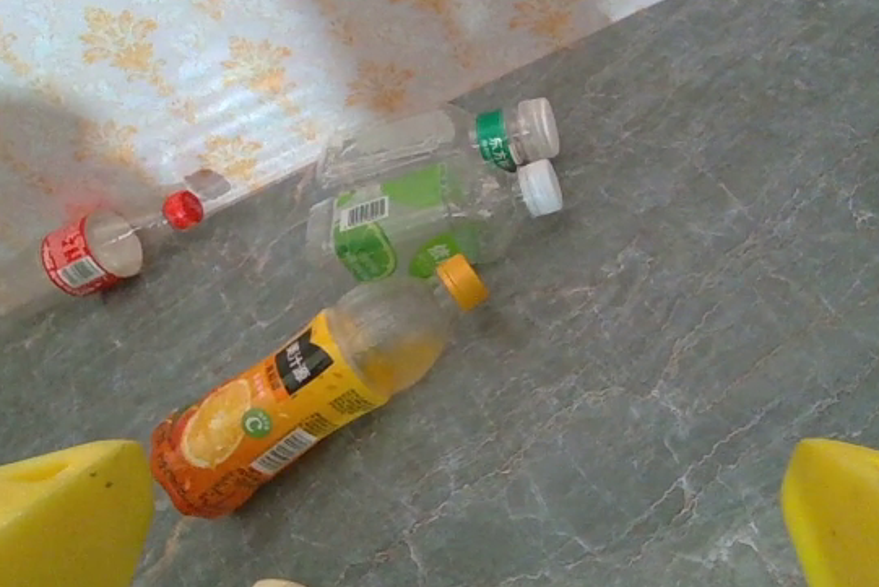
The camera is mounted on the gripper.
Operator: Would the orange juice bottle go between two walls 3 cm apart? Yes or no?
Robot: no
Operator: Before I go further, how long is the orange juice bottle? Answer in cm.
Robot: It's 20.0 cm long.
Operator: What is the depth value of the orange juice bottle? Answer in cm.
Robot: Close to 33.4 cm.
